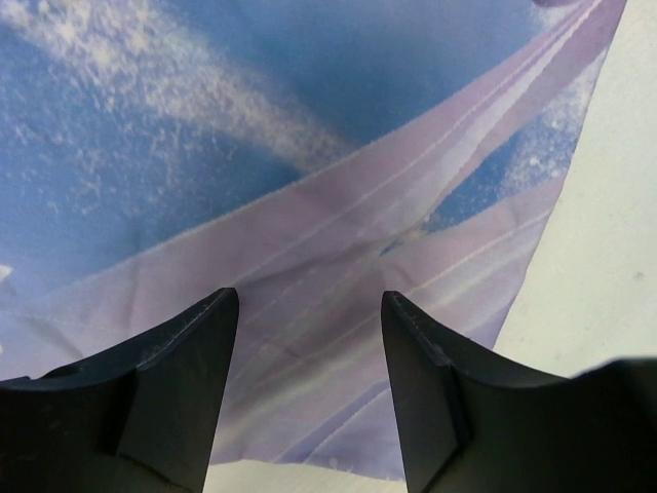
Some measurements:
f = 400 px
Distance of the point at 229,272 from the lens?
14.1 centimeters.
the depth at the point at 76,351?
13.7 centimeters.
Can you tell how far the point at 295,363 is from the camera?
15.6 centimeters.
